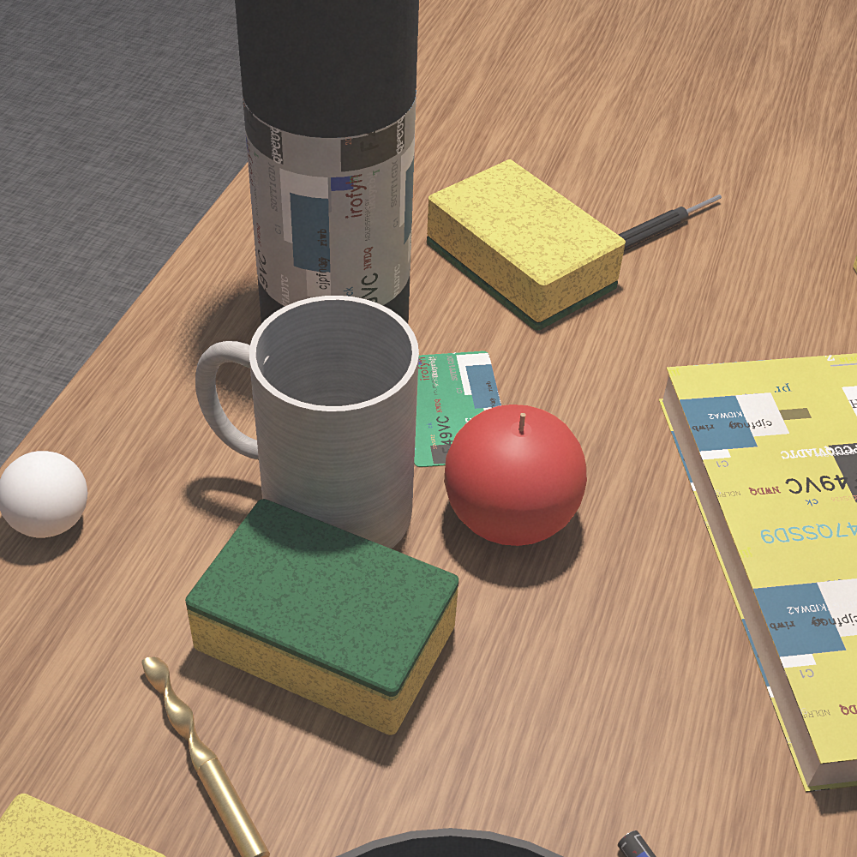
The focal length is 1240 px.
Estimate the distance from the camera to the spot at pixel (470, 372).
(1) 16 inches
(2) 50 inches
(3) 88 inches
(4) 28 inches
4
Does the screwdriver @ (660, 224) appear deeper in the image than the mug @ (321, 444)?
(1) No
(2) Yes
2
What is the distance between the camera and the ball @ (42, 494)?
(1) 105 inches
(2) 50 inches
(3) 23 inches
3
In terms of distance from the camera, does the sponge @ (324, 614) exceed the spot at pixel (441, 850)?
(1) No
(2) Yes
2
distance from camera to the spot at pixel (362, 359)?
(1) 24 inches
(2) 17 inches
1
